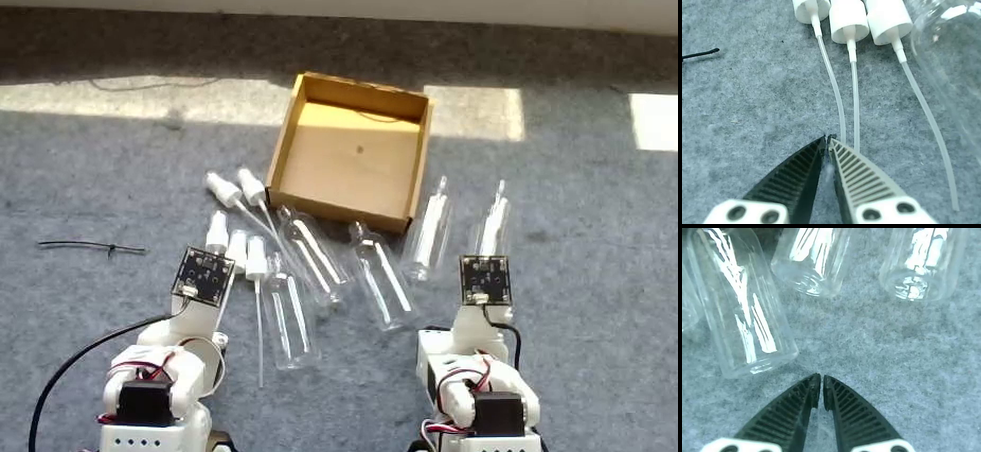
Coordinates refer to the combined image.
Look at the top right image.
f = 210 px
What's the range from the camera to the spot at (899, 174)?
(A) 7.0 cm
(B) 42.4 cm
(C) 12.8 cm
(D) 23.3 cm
C
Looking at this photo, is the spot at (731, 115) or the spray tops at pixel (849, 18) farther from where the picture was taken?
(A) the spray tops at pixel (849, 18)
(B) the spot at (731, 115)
B
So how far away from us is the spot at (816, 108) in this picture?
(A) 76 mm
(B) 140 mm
B
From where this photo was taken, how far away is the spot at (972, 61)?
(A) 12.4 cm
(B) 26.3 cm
A
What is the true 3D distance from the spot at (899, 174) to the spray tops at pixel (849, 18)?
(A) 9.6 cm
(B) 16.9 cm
A
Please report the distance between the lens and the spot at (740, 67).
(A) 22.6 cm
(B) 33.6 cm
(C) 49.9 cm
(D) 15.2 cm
D
